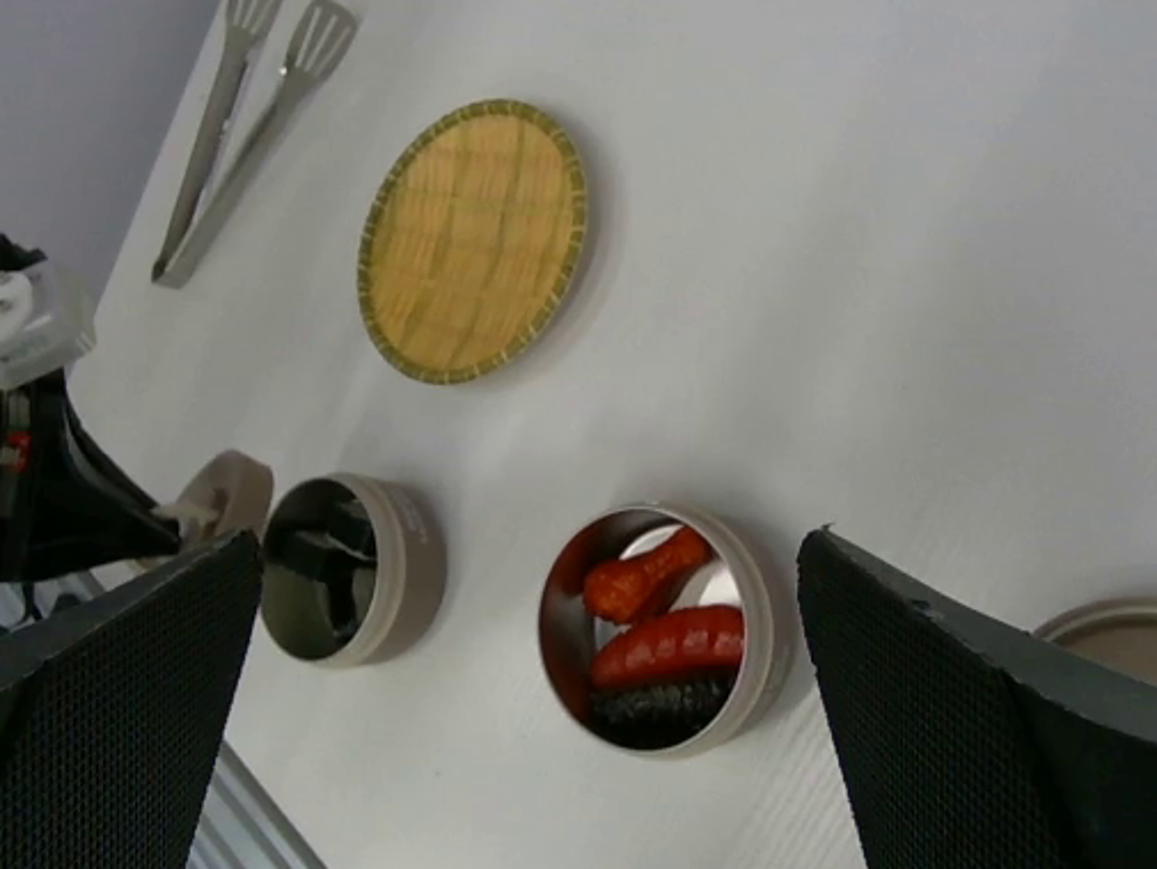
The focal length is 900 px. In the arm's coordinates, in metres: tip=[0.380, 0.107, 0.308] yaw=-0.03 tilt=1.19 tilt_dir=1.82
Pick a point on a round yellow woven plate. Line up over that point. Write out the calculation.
Round yellow woven plate: pixel (477, 221)
Spot straight below the gripper: (905, 603)
Error right in the picture ≈ -0.234 m
Error up in the picture ≈ 0.238 m
Picture right, in the arm's axes = (cos(yaw), sin(yaw)) = (cos(-0.03), sin(-0.03)) = (1.000, -0.030)
Picture up, in the arm's axes = (-sin(yaw), cos(yaw)) = (0.030, 1.000)
Move = error right × picture right + error up × picture up = -0.234 × (1.000, -0.030) + 0.238 × (0.030, 1.000) = (-0.227, 0.245) m
New position = tip + move = (0.380, 0.107) + (-0.227, 0.245) = (0.153, 0.352) m
Length of the move = √((-0.227)² + 0.245²) = 0.334 m
Lined up before moving (within 0.02 m)? 0.334 ≥ 0.02, so no
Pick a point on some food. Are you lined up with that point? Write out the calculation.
Food: pixel (628, 590)
Spot straight below the gripper: (905, 603)
Error right in the picture ≈ -0.119 m
Error up in the picture ≈ 0.007 m
Picture right, in the arm's axes = (cos(yaw), sin(yaw)) = (cos(-0.03), sin(-0.03)) = (1.000, -0.030)
Picture up, in the arm's axes = (-sin(yaw), cos(yaw)) = (0.030, 1.000)
Move = error right × picture right + error up × picture up = -0.119 × (1.000, -0.030) + 0.007 × (0.030, 1.000) = (-0.119, 0.011) m
New position = tip + move = (0.380, 0.107) + (-0.119, 0.011) = (0.261, 0.118) m
Length of the move = √((-0.119)² + 0.011²) = 0.120 m
Lined up (within 0.02 m)? 0.120 ≥ 0.02, so no
